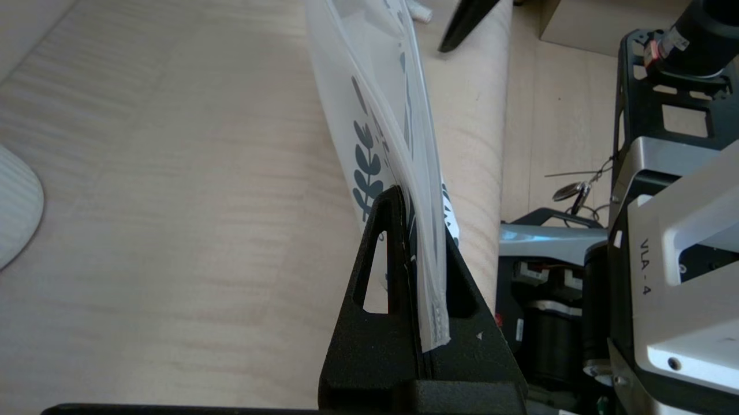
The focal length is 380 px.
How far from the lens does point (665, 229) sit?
0.378 meters

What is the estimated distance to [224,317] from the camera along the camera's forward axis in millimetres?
199

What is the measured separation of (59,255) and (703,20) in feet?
2.262

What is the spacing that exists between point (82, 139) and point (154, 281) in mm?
118

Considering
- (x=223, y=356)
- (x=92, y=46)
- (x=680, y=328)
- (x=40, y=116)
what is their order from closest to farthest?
(x=223, y=356), (x=40, y=116), (x=92, y=46), (x=680, y=328)

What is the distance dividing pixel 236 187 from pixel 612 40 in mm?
1686

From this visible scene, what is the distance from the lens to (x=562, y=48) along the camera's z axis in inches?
57.67

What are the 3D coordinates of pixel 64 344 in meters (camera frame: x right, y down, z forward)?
(-0.155, 0.067, 0.189)

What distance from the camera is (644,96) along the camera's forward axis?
0.509 m

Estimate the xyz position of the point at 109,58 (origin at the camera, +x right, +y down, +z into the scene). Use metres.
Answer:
(-0.194, -0.116, 0.278)

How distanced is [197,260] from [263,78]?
14.3 cm

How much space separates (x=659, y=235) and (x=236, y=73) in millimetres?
433

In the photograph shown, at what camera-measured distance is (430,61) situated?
0.961 feet

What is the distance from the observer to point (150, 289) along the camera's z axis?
0.667 feet

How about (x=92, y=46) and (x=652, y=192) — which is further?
(x=652, y=192)

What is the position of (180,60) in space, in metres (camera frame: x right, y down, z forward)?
(-0.142, -0.115, 0.280)

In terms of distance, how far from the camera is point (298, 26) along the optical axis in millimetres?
302

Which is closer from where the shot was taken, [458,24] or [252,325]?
[252,325]

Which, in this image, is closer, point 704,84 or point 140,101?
point 140,101

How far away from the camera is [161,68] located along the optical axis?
276 mm

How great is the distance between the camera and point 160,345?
0.625 feet

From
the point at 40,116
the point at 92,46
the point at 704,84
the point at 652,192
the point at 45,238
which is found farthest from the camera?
the point at 704,84

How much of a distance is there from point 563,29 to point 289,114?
1545 millimetres
